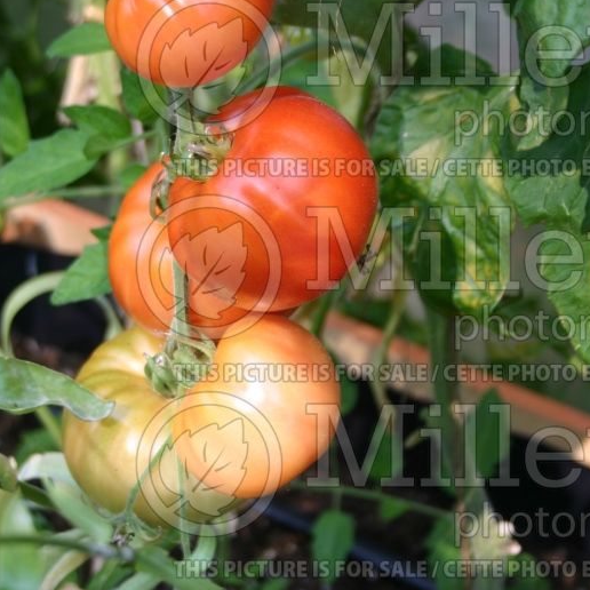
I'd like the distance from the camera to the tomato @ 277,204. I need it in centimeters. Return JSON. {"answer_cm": 53.1}
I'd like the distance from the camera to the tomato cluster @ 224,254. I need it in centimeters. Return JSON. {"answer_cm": 53.4}
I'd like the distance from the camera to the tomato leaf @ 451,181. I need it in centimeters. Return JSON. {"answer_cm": 62.4}
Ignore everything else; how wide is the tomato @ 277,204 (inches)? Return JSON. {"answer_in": 2.8}
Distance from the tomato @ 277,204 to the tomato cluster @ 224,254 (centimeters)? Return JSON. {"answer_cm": 2.4}
